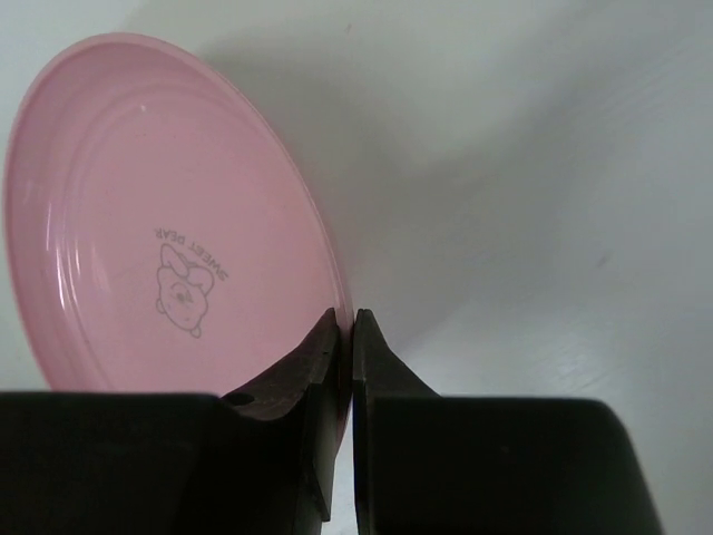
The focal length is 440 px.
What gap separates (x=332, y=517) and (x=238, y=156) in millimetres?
193

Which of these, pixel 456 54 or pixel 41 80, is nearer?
pixel 41 80

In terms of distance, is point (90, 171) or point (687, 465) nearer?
point (90, 171)

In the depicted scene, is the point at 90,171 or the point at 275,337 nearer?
the point at 275,337

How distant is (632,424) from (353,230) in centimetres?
17.2

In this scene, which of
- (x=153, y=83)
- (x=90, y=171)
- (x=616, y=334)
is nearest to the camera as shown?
(x=153, y=83)

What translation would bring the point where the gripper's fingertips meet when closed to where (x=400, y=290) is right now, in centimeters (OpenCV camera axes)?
(2.3, -0.6, 7.3)

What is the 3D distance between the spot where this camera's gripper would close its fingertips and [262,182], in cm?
6.0

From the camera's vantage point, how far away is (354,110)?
0.215 m

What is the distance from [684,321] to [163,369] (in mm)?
251

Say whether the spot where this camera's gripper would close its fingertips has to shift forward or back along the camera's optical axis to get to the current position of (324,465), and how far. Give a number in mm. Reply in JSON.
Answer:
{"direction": "back", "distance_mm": 66}

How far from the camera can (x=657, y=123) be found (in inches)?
8.02

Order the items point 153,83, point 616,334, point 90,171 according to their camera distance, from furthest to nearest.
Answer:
1. point 616,334
2. point 90,171
3. point 153,83

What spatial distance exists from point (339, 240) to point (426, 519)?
0.646 ft

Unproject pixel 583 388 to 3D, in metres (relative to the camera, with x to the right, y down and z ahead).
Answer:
(0.109, 0.063, 0.219)

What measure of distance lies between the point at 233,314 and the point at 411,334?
0.091 m

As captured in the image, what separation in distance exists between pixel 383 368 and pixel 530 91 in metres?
0.172

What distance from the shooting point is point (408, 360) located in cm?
22.5

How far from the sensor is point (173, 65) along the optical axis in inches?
6.27

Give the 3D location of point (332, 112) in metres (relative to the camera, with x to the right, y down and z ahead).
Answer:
(-0.017, -0.075, 0.216)

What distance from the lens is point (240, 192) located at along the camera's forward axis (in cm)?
16.5

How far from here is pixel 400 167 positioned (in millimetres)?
216

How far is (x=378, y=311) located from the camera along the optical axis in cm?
22.4

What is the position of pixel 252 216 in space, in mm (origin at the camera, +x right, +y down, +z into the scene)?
(-43, -18, 165)

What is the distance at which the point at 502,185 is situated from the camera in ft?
0.697

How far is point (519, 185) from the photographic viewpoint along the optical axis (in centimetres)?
21.2

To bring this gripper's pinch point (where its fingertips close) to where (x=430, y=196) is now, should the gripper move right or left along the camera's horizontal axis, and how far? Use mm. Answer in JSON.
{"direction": "right", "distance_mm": 38}
